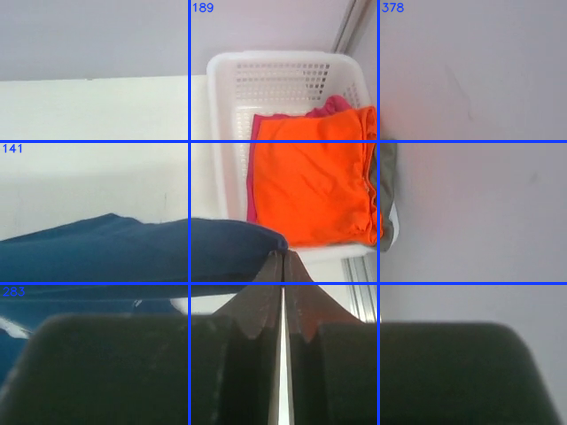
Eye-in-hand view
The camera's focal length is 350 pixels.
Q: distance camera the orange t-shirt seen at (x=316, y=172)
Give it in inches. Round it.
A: 23 in
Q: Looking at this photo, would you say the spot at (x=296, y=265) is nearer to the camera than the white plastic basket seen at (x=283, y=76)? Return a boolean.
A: true
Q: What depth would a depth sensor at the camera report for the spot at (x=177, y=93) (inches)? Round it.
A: 26 in
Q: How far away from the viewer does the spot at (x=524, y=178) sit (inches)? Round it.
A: 12 in
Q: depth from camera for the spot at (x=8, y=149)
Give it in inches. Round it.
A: 23 in
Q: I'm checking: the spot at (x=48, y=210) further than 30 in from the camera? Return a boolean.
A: false
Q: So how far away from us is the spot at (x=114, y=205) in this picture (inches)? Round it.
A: 23 in
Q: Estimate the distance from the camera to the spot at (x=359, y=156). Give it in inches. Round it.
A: 22 in
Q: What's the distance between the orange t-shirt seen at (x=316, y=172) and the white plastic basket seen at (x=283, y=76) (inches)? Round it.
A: 8 in
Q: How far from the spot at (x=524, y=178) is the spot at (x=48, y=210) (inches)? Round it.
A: 26 in
